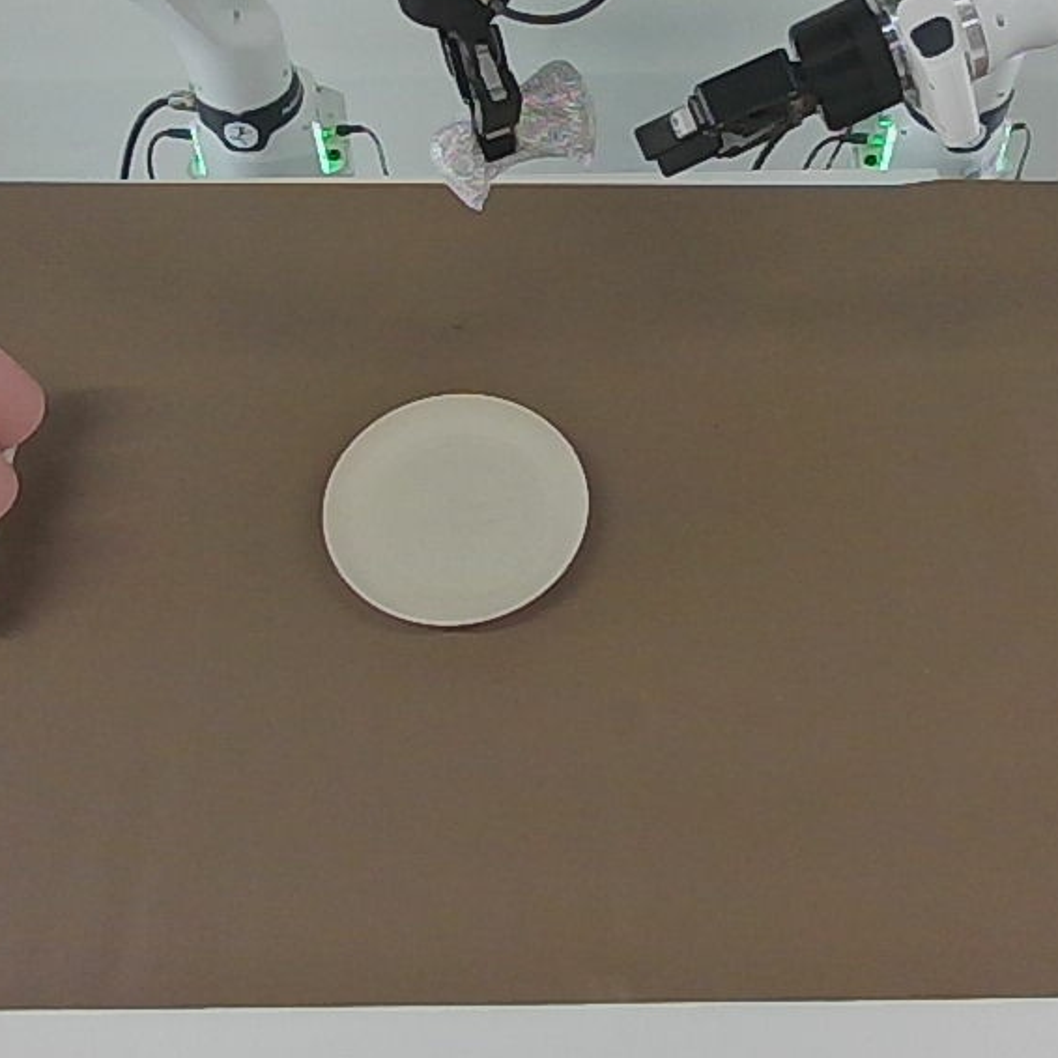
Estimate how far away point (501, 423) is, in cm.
104.4
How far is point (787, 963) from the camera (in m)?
0.801
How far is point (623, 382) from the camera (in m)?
1.097
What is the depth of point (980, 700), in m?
0.918
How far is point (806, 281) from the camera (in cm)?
117.4
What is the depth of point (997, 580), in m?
0.977
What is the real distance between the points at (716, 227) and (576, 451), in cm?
32.9
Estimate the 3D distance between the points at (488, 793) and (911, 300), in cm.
63.8
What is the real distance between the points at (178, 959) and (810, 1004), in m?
0.437
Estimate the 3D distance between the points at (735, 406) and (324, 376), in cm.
39.3
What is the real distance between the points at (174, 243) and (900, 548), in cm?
78.1
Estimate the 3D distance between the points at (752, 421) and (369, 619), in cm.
39.0
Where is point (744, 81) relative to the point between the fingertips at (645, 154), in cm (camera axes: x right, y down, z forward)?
5.7, -2.6, -8.4
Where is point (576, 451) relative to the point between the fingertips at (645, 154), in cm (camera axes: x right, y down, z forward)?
-5.4, 21.1, 25.5
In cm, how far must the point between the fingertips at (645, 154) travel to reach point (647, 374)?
35.6
